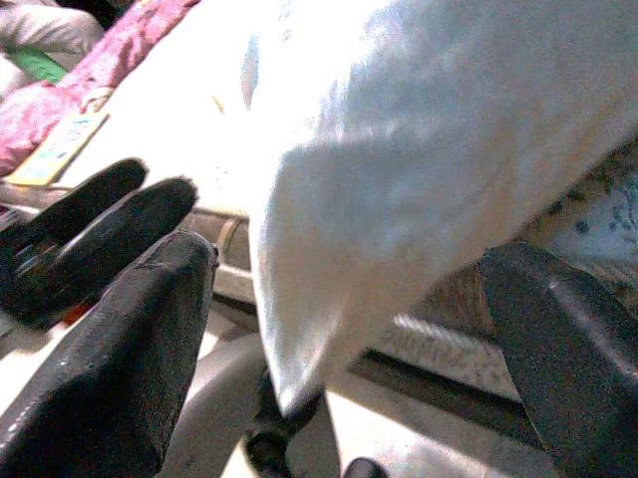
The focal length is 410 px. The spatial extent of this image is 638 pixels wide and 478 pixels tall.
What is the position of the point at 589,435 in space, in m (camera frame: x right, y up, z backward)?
(0.043, -0.031, -0.065)

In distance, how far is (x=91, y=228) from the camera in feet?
0.57

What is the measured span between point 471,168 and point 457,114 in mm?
19

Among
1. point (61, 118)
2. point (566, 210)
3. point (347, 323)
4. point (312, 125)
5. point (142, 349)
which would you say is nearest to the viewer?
point (142, 349)

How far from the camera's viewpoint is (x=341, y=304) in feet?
0.46

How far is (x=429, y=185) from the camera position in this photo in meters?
0.13

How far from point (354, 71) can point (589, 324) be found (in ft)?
0.29

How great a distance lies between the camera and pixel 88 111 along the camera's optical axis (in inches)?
35.19

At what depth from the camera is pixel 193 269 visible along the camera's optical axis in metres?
0.08

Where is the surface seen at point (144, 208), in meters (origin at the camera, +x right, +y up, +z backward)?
(-0.080, 0.013, -0.187)

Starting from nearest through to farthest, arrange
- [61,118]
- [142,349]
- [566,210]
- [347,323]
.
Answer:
[142,349]
[347,323]
[566,210]
[61,118]

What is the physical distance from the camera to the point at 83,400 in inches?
2.13

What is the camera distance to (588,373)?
0.209 ft

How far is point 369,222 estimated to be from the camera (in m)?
0.13

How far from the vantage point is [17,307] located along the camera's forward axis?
17.1 centimetres

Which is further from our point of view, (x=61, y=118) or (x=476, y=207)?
(x=61, y=118)

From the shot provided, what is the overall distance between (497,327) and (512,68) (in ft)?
0.27

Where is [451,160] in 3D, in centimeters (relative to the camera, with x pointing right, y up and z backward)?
(4.2, 2.4, -13.0)

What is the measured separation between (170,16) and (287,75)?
1042 mm

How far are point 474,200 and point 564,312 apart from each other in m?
0.08

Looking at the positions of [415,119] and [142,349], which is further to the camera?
[415,119]

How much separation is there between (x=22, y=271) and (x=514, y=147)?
0.20 meters

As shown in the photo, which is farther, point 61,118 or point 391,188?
point 61,118
